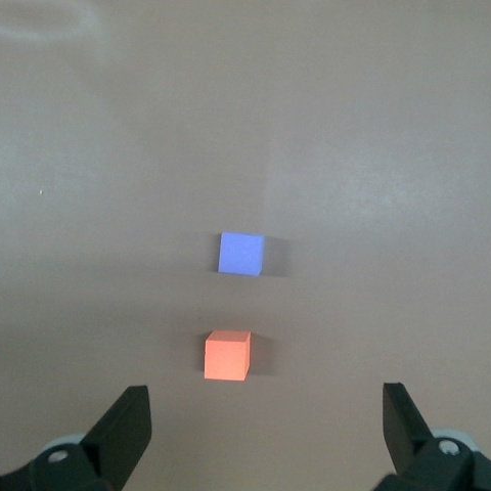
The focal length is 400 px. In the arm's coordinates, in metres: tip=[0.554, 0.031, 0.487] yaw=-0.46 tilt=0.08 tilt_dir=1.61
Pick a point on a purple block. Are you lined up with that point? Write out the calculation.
Purple block: at (241, 254)
Spot straight below the gripper: (295, 270)
Offset right in the image ≈ -0.078 m
Offset up in the image ≈ 0.031 m
Image right, in the arm's axes = (cos(yaw), sin(yaw)) = (cos(-0.46), sin(-0.46)) = (0.896, -0.444)
Image up, in the arm's axes = (-sin(yaw), cos(yaw)) = (0.444, 0.896)
Move = offset right · image right + offset up · image up = -0.078 · (0.896, -0.444) + 0.031 · (0.444, 0.896) = (-0.056, 0.062) m
New position = tip + move = (0.554, 0.031) + (-0.056, 0.062) = (0.498, 0.093) m
Length of the move = √((-0.056)² + 0.062²) = 0.084 m
Lined up (within 0.02 m)? 0.084 ≥ 0.02, so no
